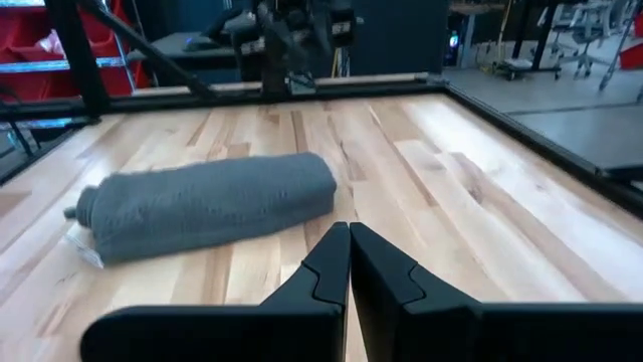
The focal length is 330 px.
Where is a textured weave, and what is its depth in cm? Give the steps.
Pixel: (157, 212)
Edge pixels: (81, 224), (334, 180)
Span in the image = sqrt((334 - 81)**2 + (224 - 180)**2) = 257 px
Real span ~ 24.1 cm
Depth = focal length * real span / span in the image = 330 * 24.1 / 257 = 30.9 cm
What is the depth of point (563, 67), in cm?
443.0
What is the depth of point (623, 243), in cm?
29.5
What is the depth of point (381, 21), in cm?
236.2
